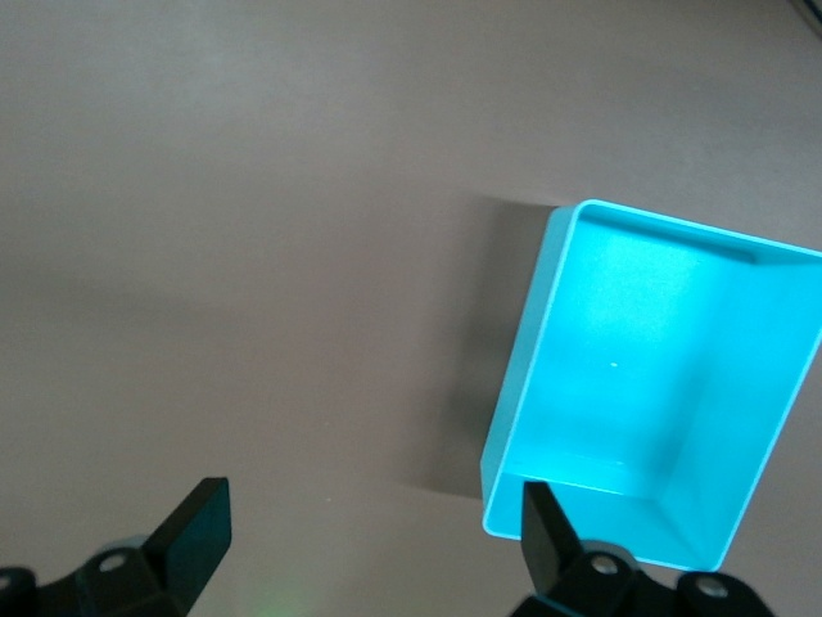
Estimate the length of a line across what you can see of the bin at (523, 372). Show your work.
True size ≈ 24.9 cm
Edge pixels: (511, 359), (783, 423)
Size in the image = √((783 − 511)² + (423 − 359)²) = 279 px
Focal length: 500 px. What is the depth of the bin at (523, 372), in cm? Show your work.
Distance = focal length × true size ÷ size in the image = 500 × 24.9 ÷ 279 = 44.6 cm
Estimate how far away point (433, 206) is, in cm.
49.7
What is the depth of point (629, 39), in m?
0.460
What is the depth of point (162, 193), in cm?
49.1
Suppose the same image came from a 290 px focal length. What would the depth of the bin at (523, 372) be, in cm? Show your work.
Distance = focal length × true size ÷ size in the image = 290 × 24.9 ÷ 279 = 25.9 cm
